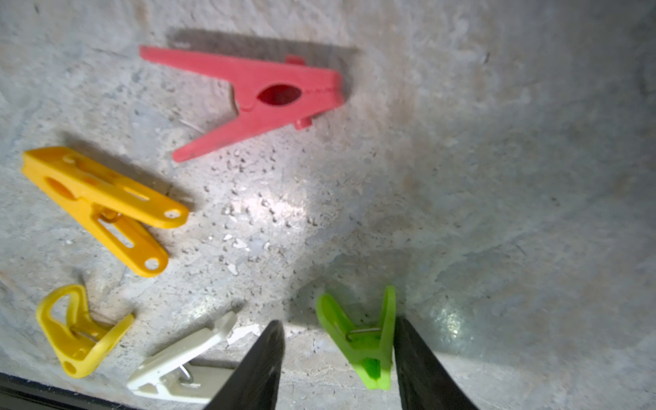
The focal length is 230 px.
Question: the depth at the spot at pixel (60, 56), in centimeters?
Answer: about 7.8 cm

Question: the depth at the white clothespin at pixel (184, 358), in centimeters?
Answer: about 10.2 cm

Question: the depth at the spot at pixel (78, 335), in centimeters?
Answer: about 11.5 cm

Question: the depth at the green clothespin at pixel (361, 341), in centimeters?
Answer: about 9.2 cm

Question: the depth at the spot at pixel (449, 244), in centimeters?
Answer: about 8.1 cm

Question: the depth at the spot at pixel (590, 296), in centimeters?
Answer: about 8.0 cm

